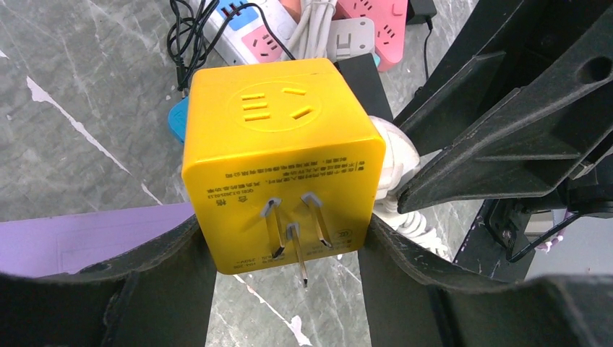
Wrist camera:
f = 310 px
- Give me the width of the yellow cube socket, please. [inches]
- ~2.3 inches
